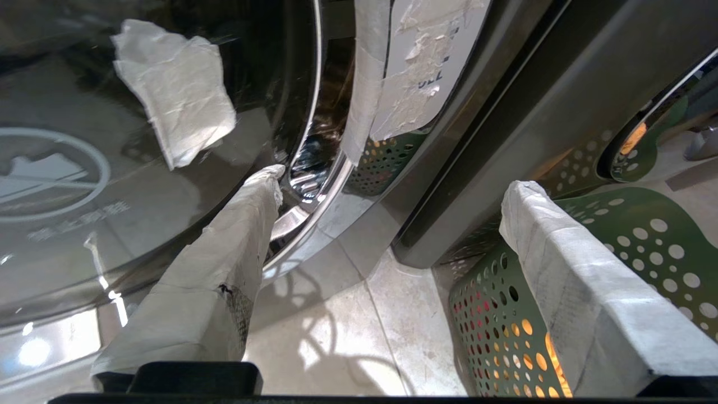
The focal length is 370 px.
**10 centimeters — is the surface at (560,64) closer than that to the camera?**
no

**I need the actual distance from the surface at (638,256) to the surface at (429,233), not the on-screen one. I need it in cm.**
My estimate is 30.7 centimeters.

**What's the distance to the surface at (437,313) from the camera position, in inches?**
That's 26.5 inches.

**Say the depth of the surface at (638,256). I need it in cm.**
It's about 52.7 centimeters away.

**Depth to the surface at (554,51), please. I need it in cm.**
23.5 centimeters.

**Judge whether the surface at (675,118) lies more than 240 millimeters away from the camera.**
yes

